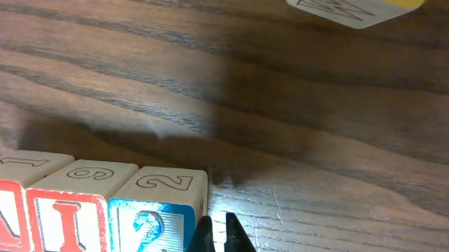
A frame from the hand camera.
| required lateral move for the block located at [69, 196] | Left |
